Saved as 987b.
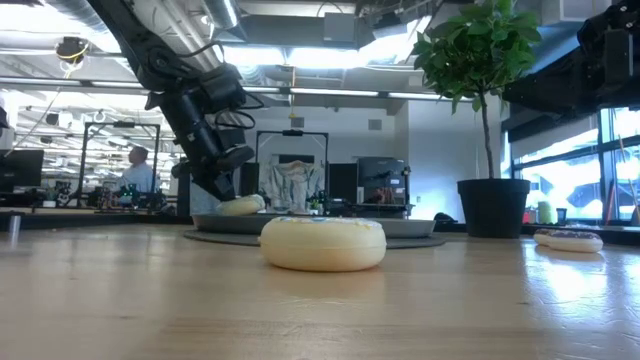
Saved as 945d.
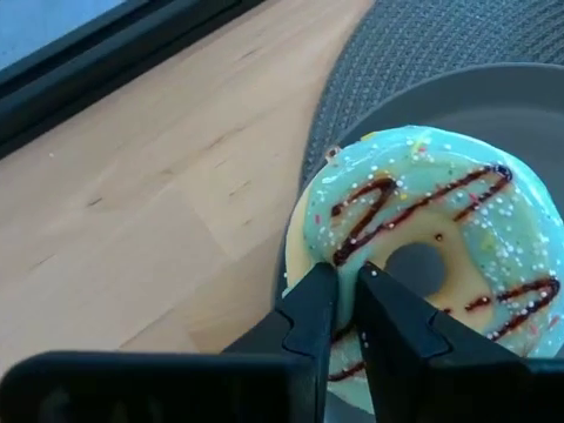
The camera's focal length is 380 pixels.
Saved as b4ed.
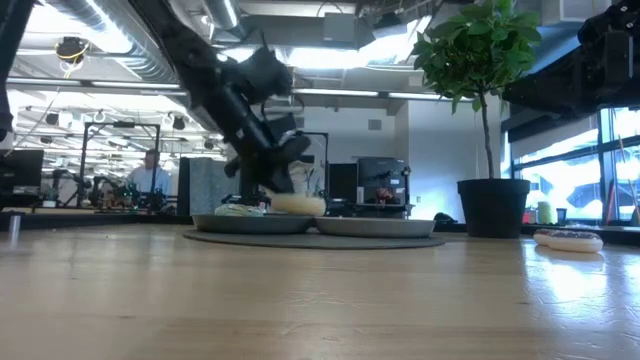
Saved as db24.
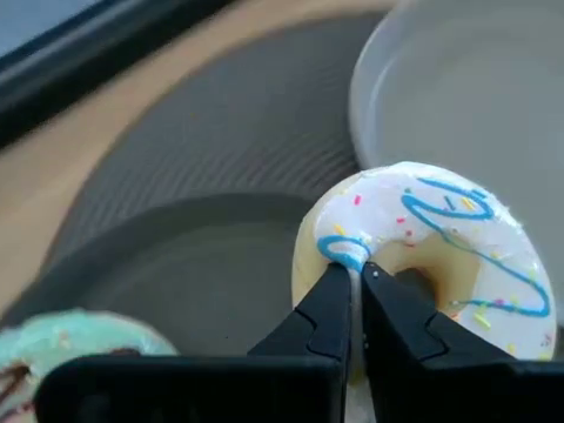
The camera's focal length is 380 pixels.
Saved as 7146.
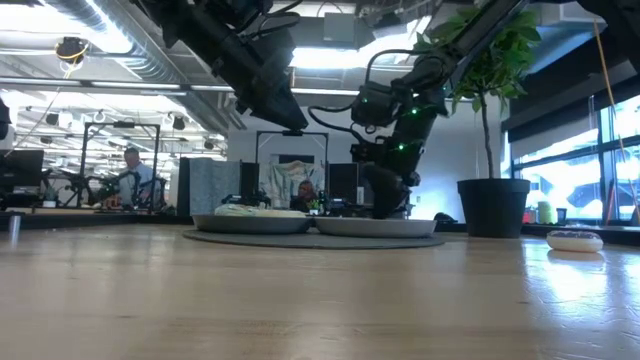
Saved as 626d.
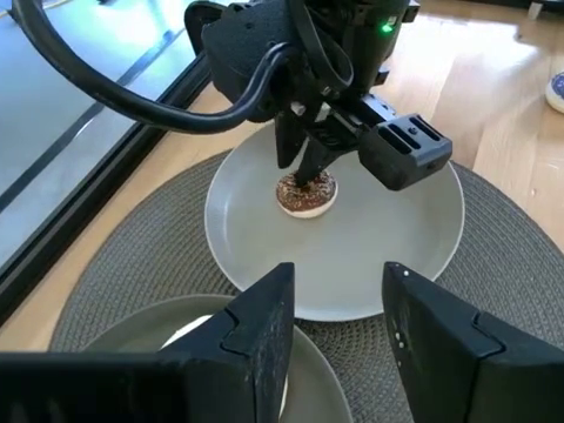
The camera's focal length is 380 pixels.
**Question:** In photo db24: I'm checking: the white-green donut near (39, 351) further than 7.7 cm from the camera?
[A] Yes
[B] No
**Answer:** A

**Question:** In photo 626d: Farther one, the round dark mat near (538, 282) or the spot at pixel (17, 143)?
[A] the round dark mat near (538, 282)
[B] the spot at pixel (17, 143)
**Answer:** B

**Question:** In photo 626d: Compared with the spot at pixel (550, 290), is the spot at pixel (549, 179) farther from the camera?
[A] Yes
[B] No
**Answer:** A

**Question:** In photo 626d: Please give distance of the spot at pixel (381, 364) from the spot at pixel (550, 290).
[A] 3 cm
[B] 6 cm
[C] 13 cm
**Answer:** C

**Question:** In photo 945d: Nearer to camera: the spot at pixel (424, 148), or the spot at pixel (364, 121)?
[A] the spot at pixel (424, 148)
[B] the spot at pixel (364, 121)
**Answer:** A

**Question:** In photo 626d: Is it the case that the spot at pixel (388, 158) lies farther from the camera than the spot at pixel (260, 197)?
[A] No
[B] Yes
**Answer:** A

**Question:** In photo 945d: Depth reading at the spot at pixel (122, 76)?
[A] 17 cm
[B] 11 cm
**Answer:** A

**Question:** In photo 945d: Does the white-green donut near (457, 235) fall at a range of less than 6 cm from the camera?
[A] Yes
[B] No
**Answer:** B

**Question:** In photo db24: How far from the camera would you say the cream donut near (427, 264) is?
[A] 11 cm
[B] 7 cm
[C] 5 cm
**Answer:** A

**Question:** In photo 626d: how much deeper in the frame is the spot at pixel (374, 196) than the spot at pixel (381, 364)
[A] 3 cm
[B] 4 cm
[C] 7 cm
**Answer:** C

